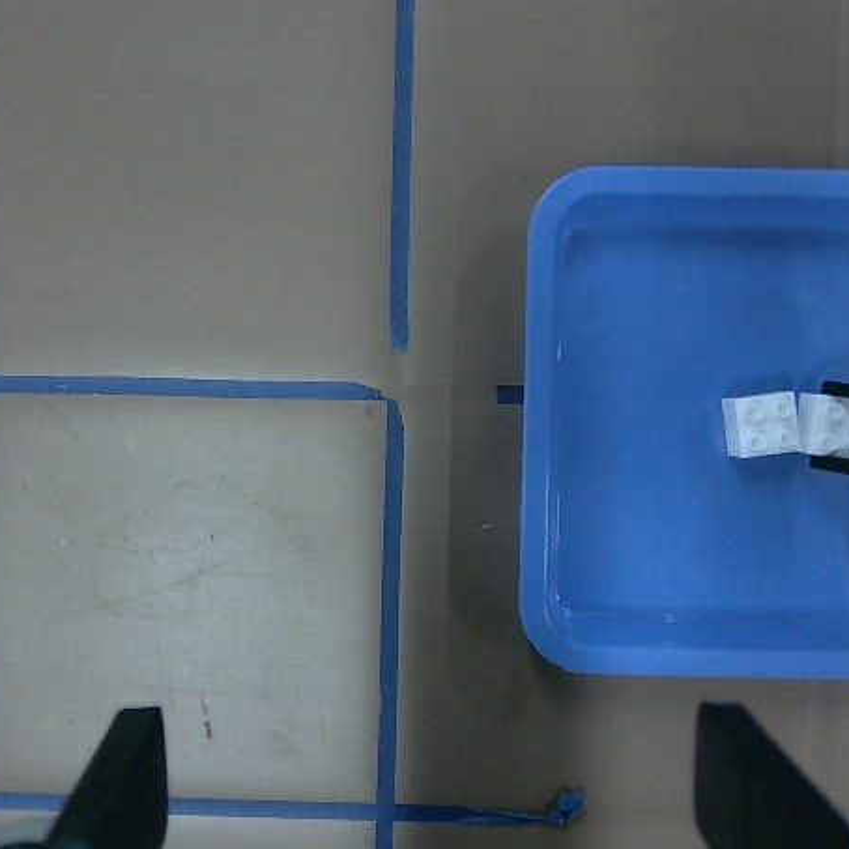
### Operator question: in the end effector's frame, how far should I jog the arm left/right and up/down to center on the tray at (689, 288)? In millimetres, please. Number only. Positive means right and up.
[162, 84]

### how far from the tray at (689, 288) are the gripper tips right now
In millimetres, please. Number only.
379

